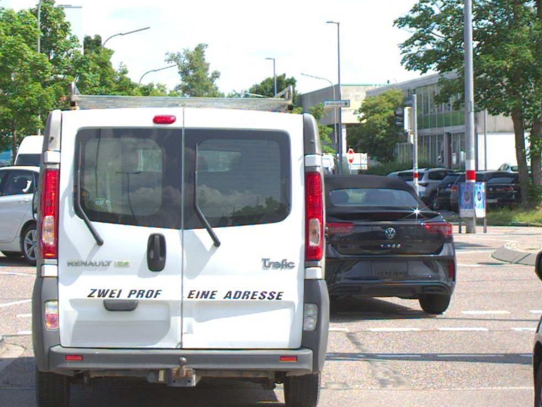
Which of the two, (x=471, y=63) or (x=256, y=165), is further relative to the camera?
(x=471, y=63)

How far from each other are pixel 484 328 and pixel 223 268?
26.9 feet

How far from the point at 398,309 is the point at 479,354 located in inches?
189

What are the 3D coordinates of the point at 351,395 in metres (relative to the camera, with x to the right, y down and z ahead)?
(0.57, 1.35, 13.48)

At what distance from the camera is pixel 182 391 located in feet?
36.8

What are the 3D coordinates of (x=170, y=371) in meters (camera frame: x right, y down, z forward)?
(-0.59, 0.99, 11.20)

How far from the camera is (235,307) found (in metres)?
11.3

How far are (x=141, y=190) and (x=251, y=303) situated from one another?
2.38 m

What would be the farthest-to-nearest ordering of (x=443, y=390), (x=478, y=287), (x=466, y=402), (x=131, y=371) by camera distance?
(x=478, y=287) → (x=443, y=390) → (x=466, y=402) → (x=131, y=371)

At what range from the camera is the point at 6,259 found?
99.9 ft

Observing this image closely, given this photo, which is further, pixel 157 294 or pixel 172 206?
pixel 172 206

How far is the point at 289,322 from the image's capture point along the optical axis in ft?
37.3

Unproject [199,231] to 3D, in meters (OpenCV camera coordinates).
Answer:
(-0.43, 0.17, 11.23)

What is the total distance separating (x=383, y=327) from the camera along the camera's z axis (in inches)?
754

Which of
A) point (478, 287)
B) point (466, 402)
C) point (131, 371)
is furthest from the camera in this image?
point (478, 287)

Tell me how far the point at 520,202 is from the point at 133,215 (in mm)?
46440

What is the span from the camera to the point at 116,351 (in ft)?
36.9

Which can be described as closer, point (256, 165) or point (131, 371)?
point (131, 371)

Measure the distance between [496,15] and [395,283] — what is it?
128ft

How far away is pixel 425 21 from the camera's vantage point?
192ft

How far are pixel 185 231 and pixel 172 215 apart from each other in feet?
0.42

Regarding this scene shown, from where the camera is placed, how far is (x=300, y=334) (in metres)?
11.3

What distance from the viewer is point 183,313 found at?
11.3m
